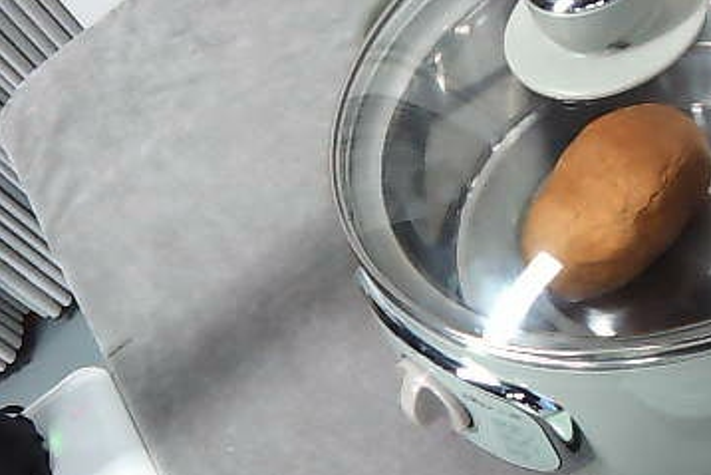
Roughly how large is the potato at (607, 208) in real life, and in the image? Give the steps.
True span ≈ 7.8 cm
Edge pixels: (561, 261), (688, 118)
Span in pixels = √((688 - 561)² + (261 - 118)²) = 191 px
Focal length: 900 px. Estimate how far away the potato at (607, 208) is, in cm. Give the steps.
Depth = focal length × true span / span in pixels = 900 × 7.8 / 191 = 36.8 cm
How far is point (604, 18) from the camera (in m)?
0.29
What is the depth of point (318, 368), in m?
0.50
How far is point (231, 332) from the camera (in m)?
0.54
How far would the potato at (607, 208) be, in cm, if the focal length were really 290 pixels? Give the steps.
Depth = focal length × true span / span in pixels = 290 × 7.8 / 191 = 11.8 cm
